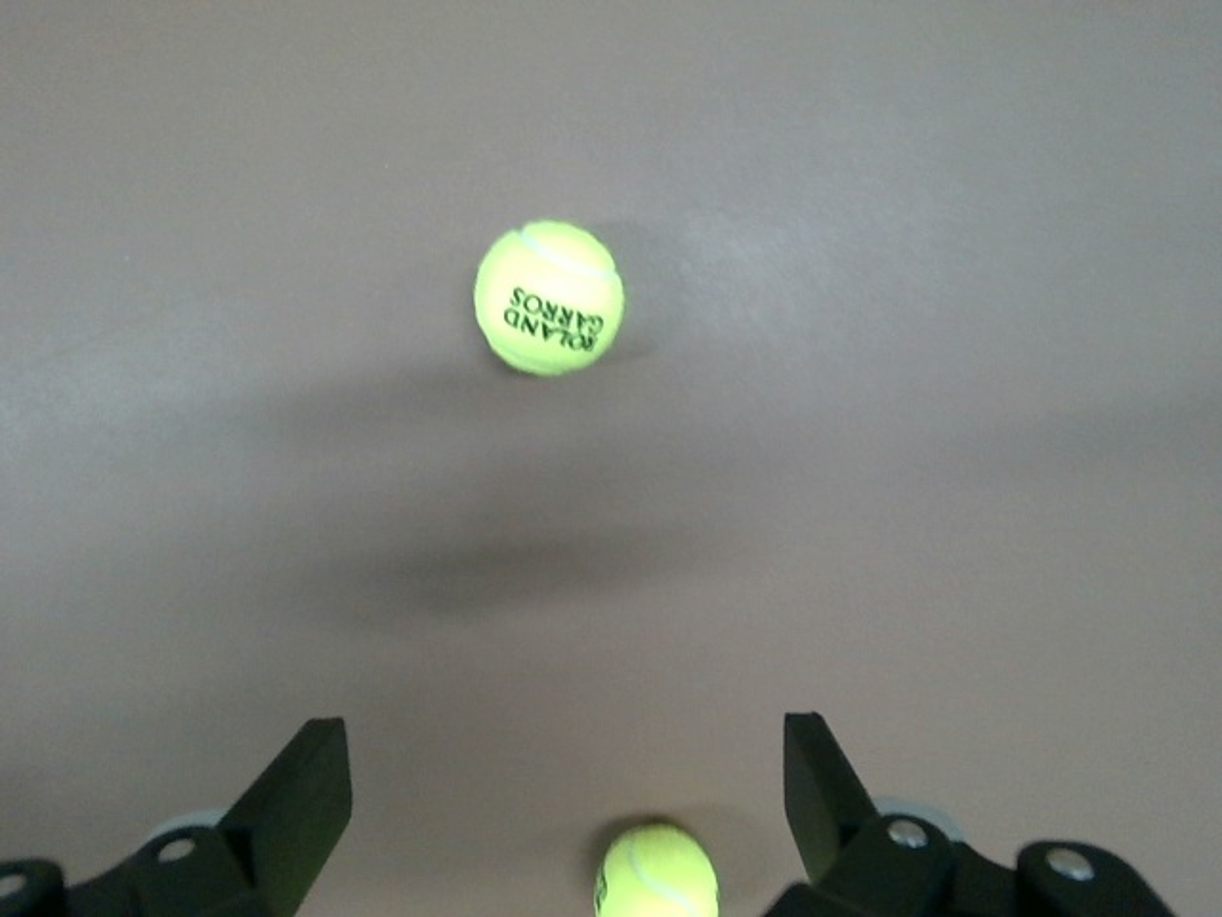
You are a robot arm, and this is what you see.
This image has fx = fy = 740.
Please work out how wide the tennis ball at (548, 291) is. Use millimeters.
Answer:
Close to 66 mm.
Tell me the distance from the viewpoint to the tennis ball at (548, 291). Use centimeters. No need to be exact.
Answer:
Maybe 32 cm.
